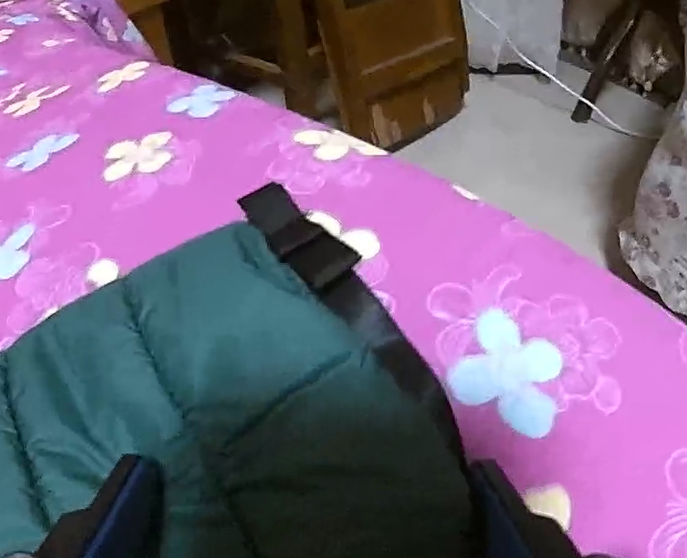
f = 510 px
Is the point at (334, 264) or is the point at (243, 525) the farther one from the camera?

The point at (334, 264).

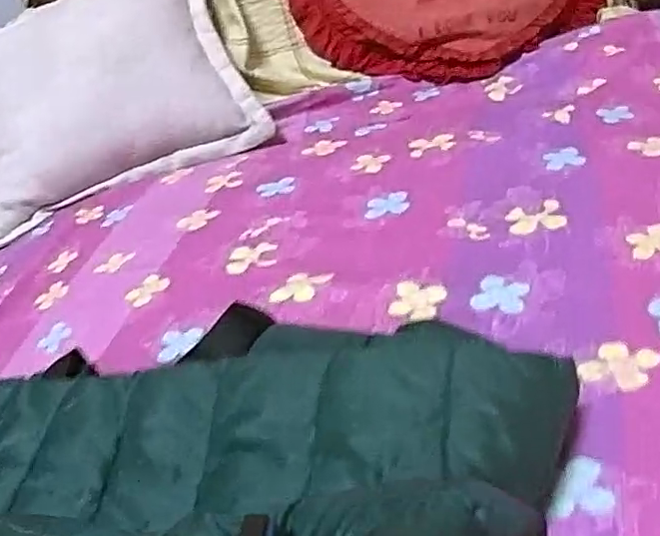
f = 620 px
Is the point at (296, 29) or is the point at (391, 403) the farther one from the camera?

The point at (296, 29).

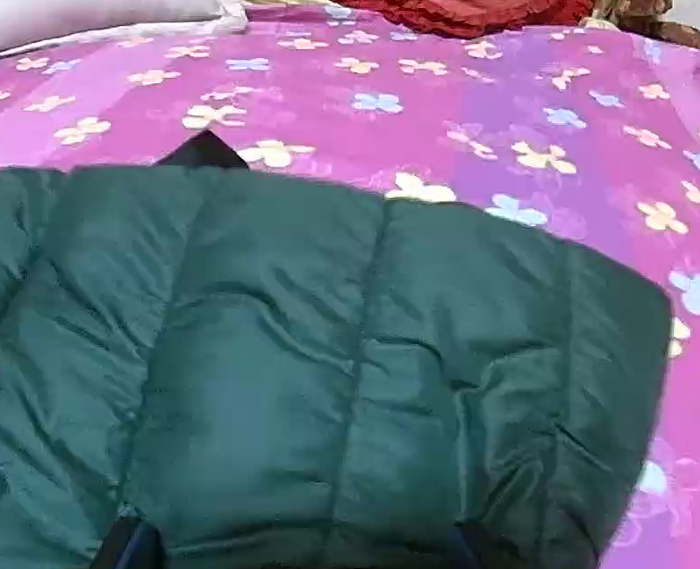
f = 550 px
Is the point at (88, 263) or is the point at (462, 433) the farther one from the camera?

The point at (88, 263).

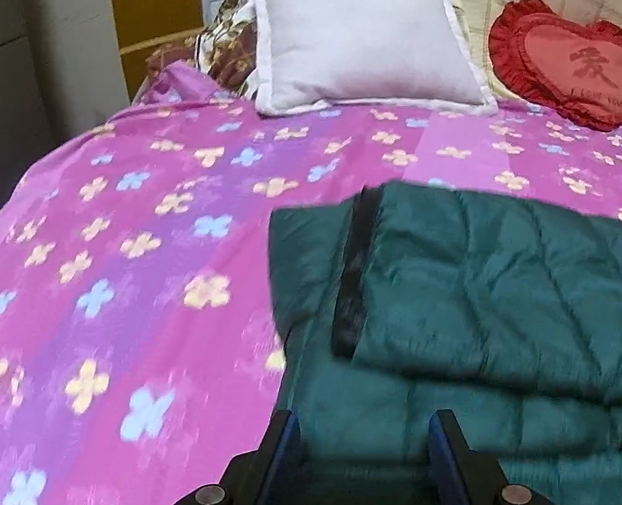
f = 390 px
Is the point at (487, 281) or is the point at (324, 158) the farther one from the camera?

The point at (324, 158).

